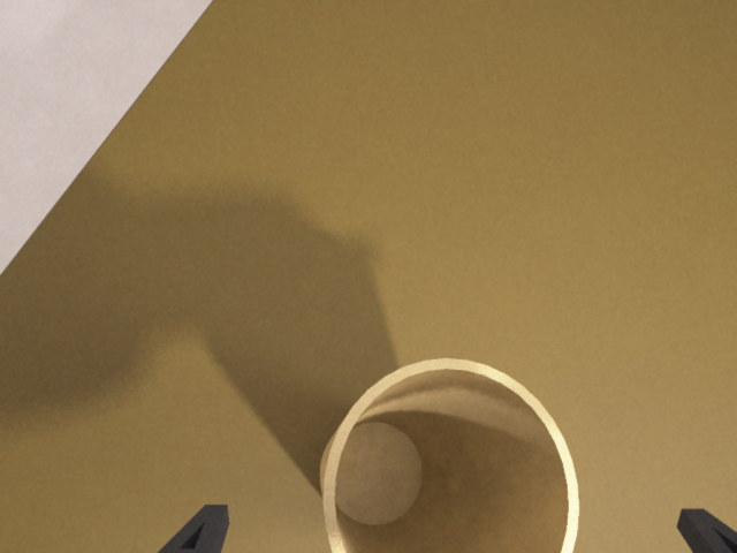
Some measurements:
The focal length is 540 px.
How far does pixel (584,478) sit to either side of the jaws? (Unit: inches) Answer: Right by 3.5 inches
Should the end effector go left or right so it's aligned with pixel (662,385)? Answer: Right
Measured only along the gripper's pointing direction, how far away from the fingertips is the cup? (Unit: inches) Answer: 3.5 inches
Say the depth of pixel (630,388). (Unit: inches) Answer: 11.3 inches
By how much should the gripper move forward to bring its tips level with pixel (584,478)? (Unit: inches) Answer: 4.9 inches
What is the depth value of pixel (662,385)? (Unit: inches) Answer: 11.5 inches
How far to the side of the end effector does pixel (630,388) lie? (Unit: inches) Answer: Right by 4.8 inches
